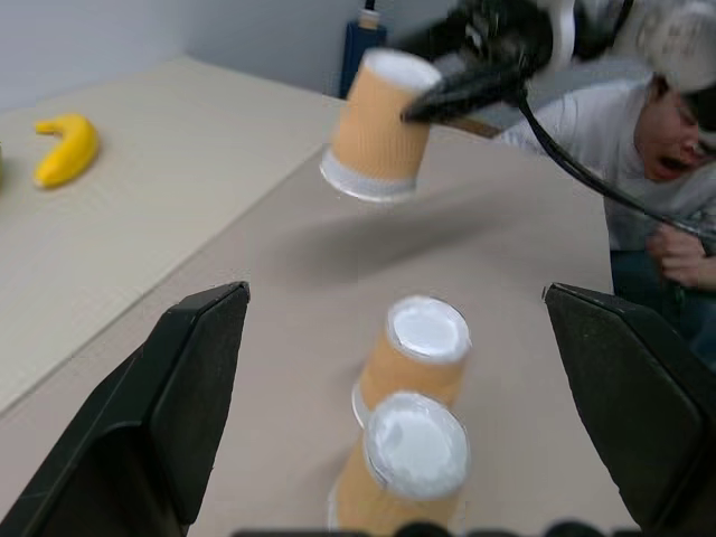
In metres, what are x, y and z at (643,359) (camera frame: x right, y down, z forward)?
(0.045, 0.014, 0.069)

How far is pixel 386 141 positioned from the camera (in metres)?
0.30

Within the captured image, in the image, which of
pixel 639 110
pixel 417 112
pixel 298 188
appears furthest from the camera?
pixel 639 110

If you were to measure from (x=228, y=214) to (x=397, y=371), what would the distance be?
28.5cm

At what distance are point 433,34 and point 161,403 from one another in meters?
0.32

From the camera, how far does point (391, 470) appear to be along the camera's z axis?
0.625 ft

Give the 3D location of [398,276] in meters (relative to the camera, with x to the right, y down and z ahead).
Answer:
(0.040, 0.006, 0.413)

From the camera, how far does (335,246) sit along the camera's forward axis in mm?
439

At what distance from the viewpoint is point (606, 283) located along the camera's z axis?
0.45 metres

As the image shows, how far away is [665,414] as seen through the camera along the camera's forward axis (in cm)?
6.4

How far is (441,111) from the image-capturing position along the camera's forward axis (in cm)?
28.2

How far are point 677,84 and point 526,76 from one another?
121 millimetres

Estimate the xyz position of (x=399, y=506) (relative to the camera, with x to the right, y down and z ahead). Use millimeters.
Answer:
(19, 103, 191)

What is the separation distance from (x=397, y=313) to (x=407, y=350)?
29mm

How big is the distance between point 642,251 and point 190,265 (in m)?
0.89

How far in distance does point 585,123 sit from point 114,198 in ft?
2.93

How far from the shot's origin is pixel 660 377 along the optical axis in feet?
0.21

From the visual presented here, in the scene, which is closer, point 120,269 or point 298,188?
point 120,269

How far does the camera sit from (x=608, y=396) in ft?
0.25

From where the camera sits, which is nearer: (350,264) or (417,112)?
(417,112)

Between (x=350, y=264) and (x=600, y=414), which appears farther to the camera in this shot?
(x=350, y=264)

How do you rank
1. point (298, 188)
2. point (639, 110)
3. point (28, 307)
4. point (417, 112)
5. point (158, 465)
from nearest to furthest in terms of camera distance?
point (158, 465), point (417, 112), point (28, 307), point (298, 188), point (639, 110)

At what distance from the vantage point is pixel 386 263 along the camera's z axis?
1.400ft
